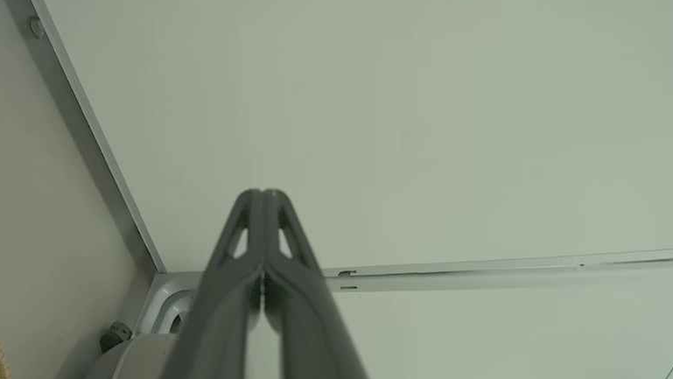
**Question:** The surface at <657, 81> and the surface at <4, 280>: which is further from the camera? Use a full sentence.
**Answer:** Looking at the surface at <657, 81> and the surface at <4, 280>, the one further back is the surface at <657, 81>.

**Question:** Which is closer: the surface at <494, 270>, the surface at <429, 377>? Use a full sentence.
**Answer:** Depth-wise, of the surface at <494, 270> and the surface at <429, 377>, the nearer is the surface at <494, 270>.

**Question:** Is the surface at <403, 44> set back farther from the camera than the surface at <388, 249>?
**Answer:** Nope.

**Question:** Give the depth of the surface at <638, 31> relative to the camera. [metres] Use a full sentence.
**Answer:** Along the camera's viewing axis, the surface at <638, 31> is 0.626 m out.

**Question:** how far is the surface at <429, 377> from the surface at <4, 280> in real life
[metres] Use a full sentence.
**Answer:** The estimated distance from the surface at <429, 377> to the surface at <4, 280> is 0.989 m.

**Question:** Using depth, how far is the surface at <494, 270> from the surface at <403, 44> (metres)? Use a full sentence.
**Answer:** The distance separating the surface at <494, 270> and the surface at <403, 44> is roughly 0.533 m.

